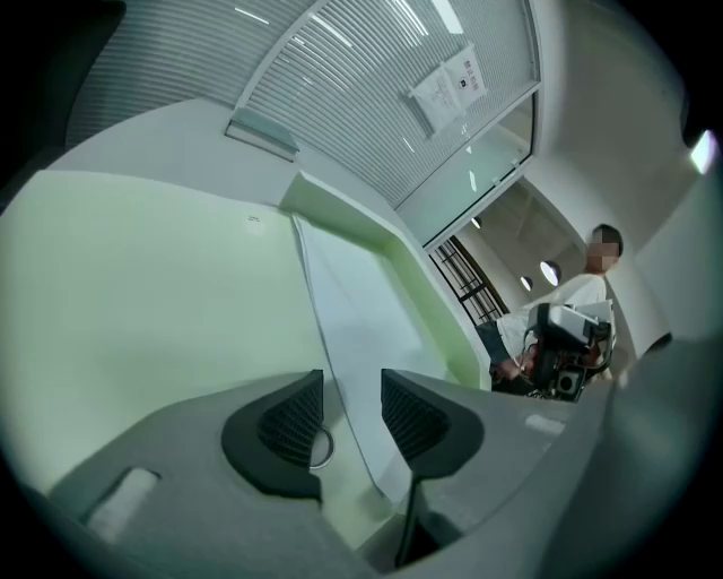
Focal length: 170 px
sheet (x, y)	(350, 305)
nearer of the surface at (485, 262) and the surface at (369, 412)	the surface at (369, 412)
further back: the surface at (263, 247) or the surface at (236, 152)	the surface at (236, 152)
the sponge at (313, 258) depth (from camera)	no sponge in view
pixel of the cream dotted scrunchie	cream dotted scrunchie not visible
